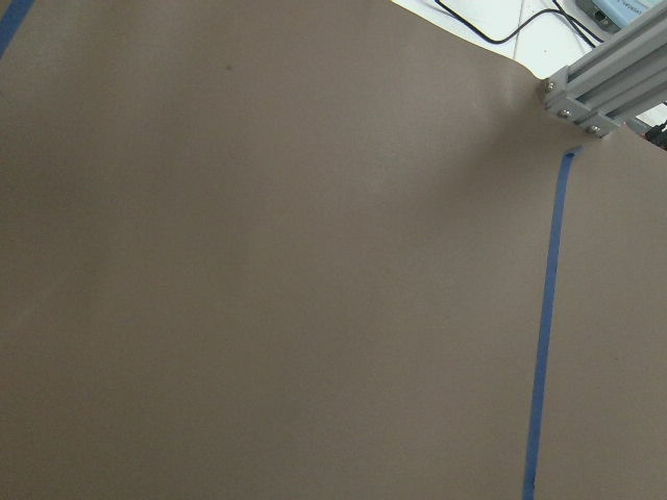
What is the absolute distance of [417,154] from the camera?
1.161ft

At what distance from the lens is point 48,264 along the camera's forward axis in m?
0.252

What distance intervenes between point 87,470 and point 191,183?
0.161 m

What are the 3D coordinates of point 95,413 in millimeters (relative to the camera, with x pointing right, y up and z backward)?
(-121, -81, -245)

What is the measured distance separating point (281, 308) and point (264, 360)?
3.2 cm

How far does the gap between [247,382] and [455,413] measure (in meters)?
0.139

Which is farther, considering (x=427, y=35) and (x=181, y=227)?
(x=427, y=35)

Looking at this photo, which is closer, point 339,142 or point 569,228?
point 339,142

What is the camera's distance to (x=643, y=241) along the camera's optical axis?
418 mm

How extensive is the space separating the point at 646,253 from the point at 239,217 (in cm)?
34.9

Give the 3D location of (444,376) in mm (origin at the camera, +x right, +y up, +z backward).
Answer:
(73, -82, -321)

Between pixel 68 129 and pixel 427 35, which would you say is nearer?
pixel 68 129

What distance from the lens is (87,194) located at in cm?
26.7

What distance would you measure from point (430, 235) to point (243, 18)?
196 millimetres

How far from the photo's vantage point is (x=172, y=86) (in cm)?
29.8

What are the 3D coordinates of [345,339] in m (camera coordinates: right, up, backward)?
(0.007, -0.054, -0.302)

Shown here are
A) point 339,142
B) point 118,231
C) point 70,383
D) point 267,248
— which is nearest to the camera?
point 70,383

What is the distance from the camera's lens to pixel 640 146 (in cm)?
44.6

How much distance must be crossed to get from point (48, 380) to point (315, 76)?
0.247 metres

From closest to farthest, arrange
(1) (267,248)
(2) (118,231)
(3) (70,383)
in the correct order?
(3) (70,383), (2) (118,231), (1) (267,248)

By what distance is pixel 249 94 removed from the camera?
12.45 inches

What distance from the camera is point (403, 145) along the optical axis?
0.352 m

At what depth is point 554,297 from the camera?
0.369 m
